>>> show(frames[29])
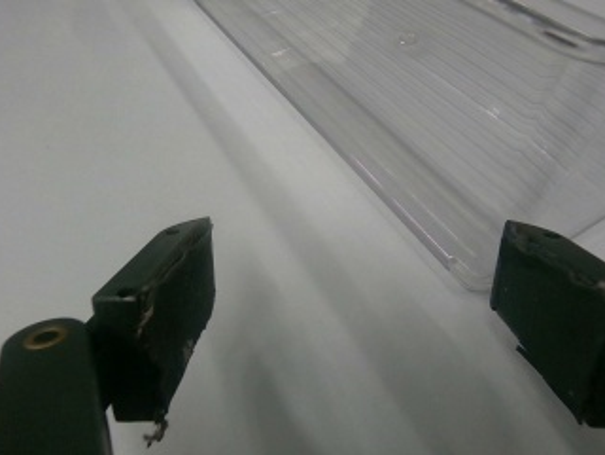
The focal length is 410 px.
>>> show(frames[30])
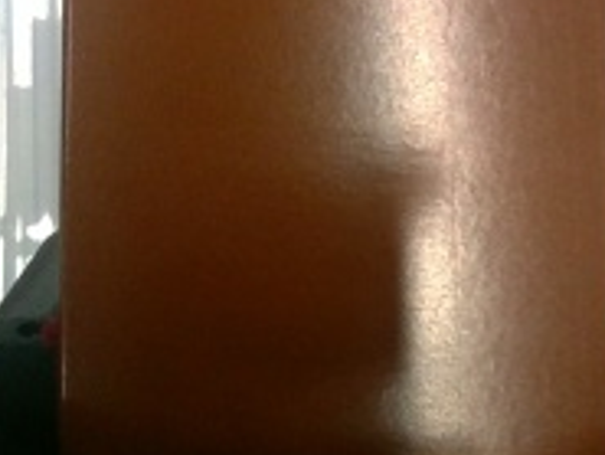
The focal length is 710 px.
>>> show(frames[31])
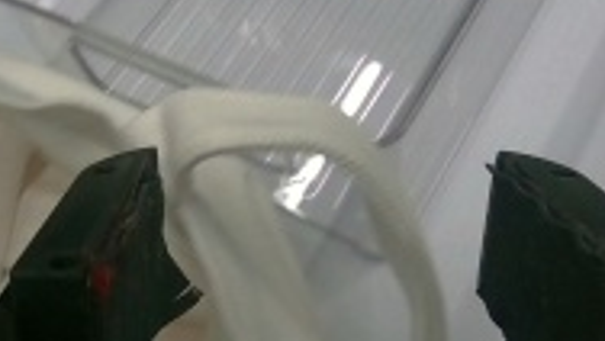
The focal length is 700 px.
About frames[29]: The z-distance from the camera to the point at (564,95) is 182 millimeters.
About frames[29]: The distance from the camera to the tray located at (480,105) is 181 millimeters.
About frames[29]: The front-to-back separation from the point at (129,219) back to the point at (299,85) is 46 millimeters.
